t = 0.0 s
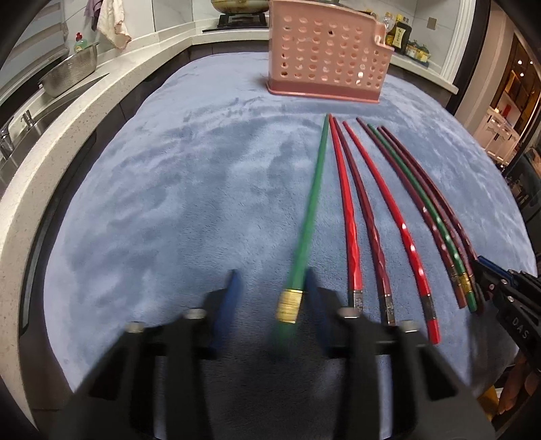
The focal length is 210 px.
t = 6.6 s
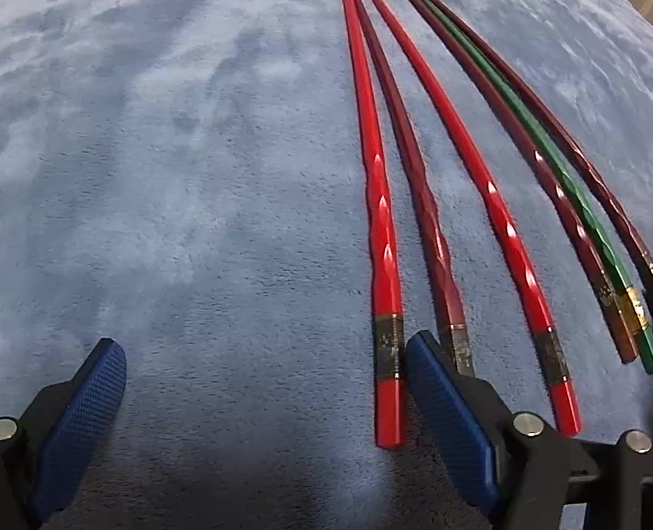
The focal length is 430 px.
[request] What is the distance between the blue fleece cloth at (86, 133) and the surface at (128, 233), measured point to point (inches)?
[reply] 1.9 inches
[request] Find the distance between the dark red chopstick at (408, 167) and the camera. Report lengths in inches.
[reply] 6.2 inches
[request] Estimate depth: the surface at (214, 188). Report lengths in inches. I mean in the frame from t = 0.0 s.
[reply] 6.1 inches
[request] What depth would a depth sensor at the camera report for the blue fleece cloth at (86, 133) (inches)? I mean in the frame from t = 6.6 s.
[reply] 5.3 inches
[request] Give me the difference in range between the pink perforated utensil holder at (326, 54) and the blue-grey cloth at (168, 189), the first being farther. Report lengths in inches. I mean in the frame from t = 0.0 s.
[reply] 2.1 inches
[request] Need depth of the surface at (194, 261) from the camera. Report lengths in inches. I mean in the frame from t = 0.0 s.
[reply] 4.9 inches
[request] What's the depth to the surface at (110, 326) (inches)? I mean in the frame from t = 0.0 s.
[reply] 3.8 inches
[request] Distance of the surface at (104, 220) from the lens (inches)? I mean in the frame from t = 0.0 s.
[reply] 5.2 inches
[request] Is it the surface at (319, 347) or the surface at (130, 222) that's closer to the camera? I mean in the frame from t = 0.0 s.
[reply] the surface at (319, 347)
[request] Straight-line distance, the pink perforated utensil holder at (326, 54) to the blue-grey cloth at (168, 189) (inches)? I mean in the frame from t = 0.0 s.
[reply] 10.0 inches
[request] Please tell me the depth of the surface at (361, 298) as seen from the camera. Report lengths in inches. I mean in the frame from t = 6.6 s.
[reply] 5.2 inches
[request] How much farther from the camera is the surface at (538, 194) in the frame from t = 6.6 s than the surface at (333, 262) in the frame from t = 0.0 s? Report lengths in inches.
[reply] 1.5 inches
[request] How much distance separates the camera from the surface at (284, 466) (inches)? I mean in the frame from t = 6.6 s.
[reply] 4.3 inches
